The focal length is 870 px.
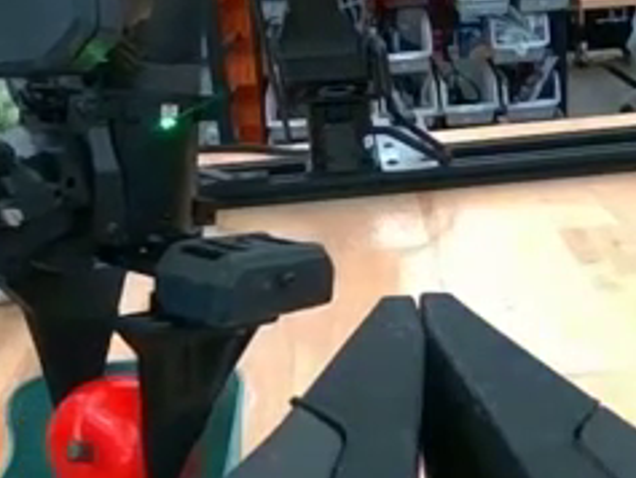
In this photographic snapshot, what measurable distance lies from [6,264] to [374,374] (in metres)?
0.23

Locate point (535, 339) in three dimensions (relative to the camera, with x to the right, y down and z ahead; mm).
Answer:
(122, 56, 489)

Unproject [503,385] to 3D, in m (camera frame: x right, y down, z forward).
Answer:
(0.016, 0.013, 0.078)

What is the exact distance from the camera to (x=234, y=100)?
252.9 cm

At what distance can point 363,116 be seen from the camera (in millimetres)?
735

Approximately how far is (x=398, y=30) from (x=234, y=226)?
169.6cm

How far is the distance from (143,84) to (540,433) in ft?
0.85

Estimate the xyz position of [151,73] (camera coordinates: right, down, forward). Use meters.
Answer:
(-0.059, -0.059, 0.306)

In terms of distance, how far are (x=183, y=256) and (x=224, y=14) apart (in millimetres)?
2354

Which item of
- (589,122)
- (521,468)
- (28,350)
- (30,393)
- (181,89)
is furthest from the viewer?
(589,122)

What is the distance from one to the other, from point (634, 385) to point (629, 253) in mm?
164

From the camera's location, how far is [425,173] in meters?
0.74

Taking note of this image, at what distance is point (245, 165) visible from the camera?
79.8 centimetres

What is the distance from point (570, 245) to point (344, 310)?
0.568ft

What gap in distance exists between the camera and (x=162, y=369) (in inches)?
12.01

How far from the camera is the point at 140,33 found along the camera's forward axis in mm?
294

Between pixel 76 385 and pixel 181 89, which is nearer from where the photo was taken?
pixel 181 89

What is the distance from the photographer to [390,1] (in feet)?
7.34

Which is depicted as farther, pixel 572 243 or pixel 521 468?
pixel 572 243

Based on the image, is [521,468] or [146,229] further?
[146,229]

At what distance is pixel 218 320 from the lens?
0.895 feet

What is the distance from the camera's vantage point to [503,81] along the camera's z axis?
2292 millimetres

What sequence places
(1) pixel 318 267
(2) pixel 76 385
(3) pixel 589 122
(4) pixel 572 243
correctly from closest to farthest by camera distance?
(1) pixel 318 267 → (2) pixel 76 385 → (4) pixel 572 243 → (3) pixel 589 122
